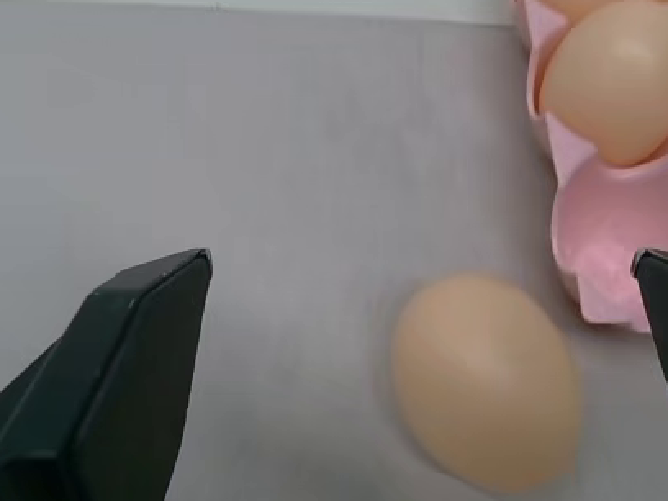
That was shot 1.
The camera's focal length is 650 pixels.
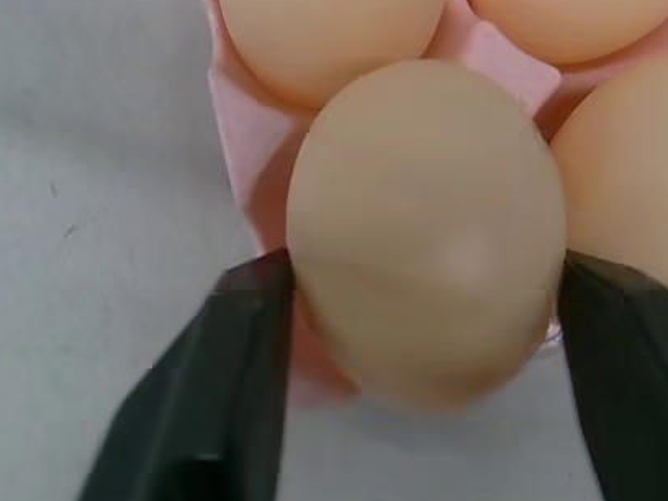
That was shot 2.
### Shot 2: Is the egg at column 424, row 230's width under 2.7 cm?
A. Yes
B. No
B

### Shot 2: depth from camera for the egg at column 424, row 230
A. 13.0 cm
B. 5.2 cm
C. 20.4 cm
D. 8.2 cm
D

